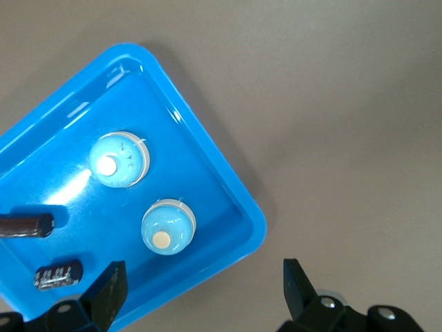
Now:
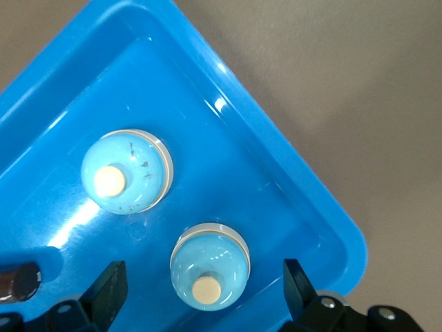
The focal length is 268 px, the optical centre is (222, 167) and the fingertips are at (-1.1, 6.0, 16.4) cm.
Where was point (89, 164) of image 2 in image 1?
[94, 153]
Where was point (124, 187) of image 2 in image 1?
[115, 170]
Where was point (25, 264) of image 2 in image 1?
[44, 214]
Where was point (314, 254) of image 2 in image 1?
[236, 228]
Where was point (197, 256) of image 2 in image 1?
[159, 218]
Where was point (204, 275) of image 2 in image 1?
[161, 230]
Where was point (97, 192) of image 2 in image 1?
[98, 171]
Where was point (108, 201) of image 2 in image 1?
[104, 178]
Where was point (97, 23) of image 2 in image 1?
[105, 67]
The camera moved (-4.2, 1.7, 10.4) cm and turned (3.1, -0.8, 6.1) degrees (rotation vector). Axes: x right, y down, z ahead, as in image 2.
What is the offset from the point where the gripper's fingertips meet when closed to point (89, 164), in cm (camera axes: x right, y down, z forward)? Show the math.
Same point in image 1: (94, 153)
Lens distortion: small
With the camera's turn undone = (94, 153) rotated by (-3.1, 0.8, -6.1) degrees = (99, 181)
Shift in y = 181 − 164 = 17 px
Pixels from centre = 181 − 167 = 14 px
Depth = (focal length × move down − pixels from centre × move ahead) ÷ shift = (268 × 1.7 − 14 × 10.4) ÷ 17 = (455.6 − 145.6) ÷ 17 = 310 ÷ 17 = 18.2 cm
Right of the camera = (x − centre x) × depth ÷ focal length = (89 − 222) × 18.2 ÷ 268 = -9.0 cm
Down from the camera = (y − centre y) × depth ÷ focal length = (164 − 167) × 18.2 ÷ 268 = -0.2 cm
Offset = (right, down, depth) − fingertips = (-9.0, -0.2, 18.2) − (-1.1, 6.0, 16.4) = (-7.9, -6.2, 1.8) cm
Between the fingers? no
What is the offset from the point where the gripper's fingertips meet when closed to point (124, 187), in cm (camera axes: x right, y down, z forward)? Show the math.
Same point in image 1: (115, 170)
Lens distortion: small
With the camera's turn undone = (115, 170) rotated by (-3.1, 0.8, -6.1) degrees = (121, 196)
Shift in y = 196 − 187 = 9 px, too small to triangulate
Estimated depth ≈ 17.1 cm
Right of the camera = (x − centre x) × depth ÷ focal length = (124 − 222) × 17.1 ÷ 268 = -6.3 cm
Down from the camera = (y − centre y) × depth ÷ focal length = (187 − 167) × 17.1 ÷ 268 = 1.3 cm
Offset = (right, down, depth) − fingertips = (-6.3, 1.3, 17.1) − (-1.1, 6.0, 16.4) = (-5.2, -4.7, 0.7) cm
Between the fingers? no
